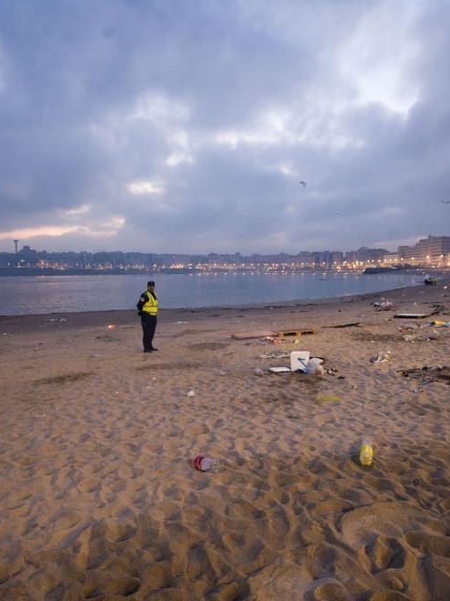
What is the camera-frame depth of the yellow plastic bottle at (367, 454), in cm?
443.8
